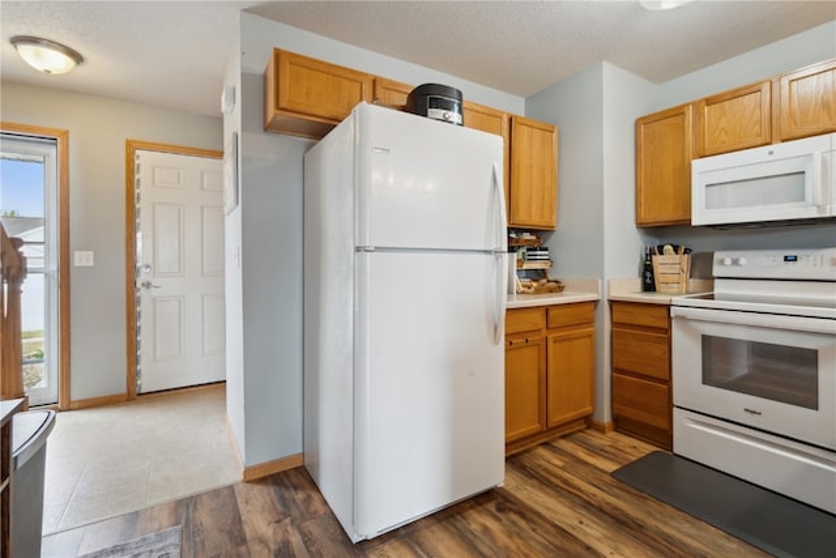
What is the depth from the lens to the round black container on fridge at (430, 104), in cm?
176.8
